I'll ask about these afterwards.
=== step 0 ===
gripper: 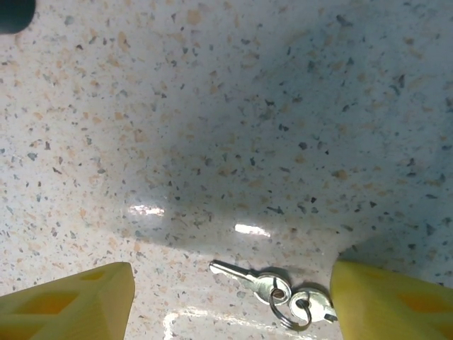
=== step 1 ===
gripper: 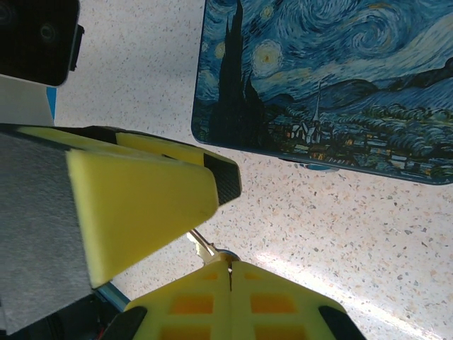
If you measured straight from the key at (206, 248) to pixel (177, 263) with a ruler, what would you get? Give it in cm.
23.8 cm
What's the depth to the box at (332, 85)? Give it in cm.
15.2 cm
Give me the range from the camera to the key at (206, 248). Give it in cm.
12.5 cm
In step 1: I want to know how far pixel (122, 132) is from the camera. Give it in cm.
13.0 cm
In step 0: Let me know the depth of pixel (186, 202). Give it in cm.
9.8 cm
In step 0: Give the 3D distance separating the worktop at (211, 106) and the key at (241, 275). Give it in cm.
6.1 cm
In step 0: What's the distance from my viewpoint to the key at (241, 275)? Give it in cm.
10.1 cm
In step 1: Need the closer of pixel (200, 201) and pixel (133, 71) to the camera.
pixel (200, 201)
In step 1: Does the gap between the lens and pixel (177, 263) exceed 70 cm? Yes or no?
no
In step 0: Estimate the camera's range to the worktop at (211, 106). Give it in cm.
8.5 cm
